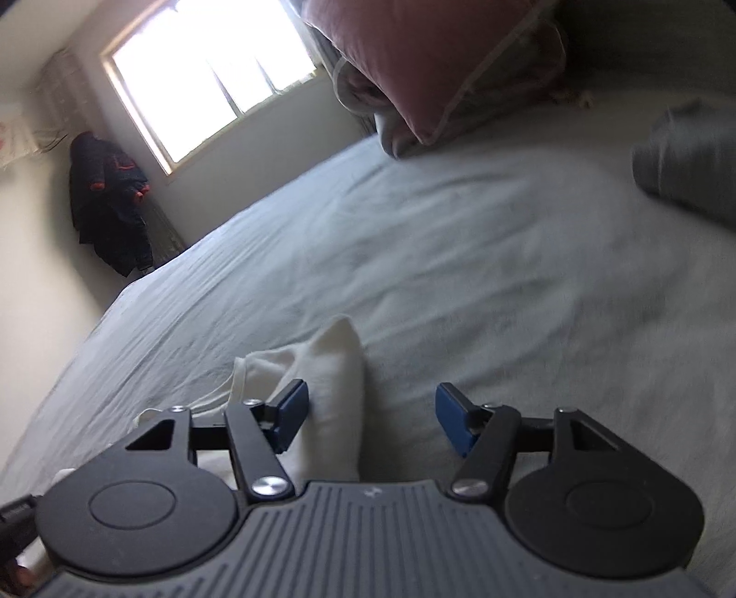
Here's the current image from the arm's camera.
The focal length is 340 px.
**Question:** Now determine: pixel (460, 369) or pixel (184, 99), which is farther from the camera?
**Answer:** Pixel (184, 99).

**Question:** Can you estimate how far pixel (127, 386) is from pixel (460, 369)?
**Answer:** Approx. 19.7 in.

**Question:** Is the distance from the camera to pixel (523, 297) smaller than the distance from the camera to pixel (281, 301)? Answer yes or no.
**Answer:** Yes.

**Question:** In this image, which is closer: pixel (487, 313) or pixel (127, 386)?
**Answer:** Pixel (487, 313).

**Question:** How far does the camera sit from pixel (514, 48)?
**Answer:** Approx. 17.9 in.

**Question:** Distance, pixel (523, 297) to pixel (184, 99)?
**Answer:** Approx. 108.5 in.

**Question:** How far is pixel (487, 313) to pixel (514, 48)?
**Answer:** Approx. 22.7 in.

